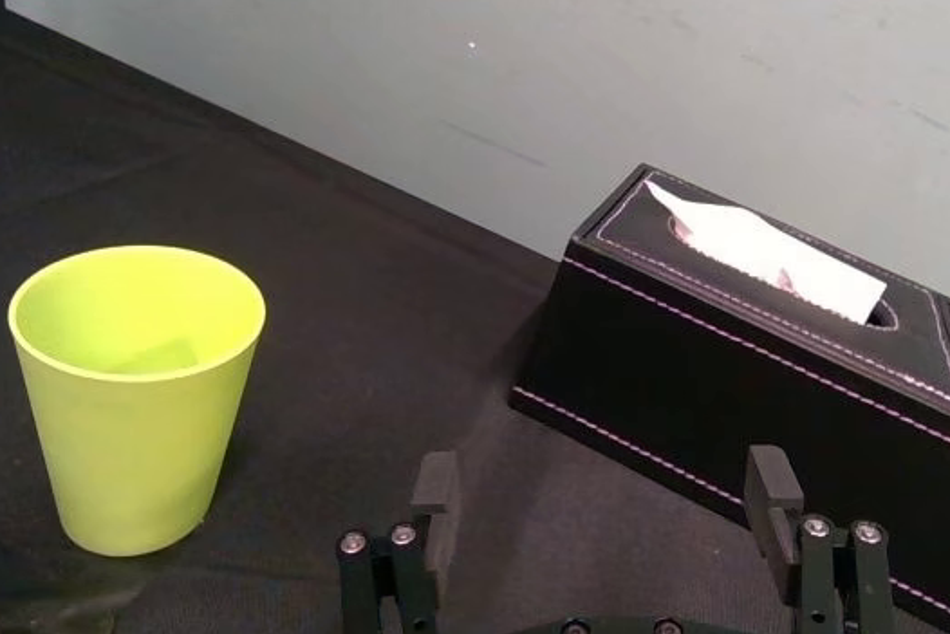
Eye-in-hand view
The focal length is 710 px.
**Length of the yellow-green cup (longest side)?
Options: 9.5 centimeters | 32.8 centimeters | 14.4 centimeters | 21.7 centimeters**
9.5 centimeters

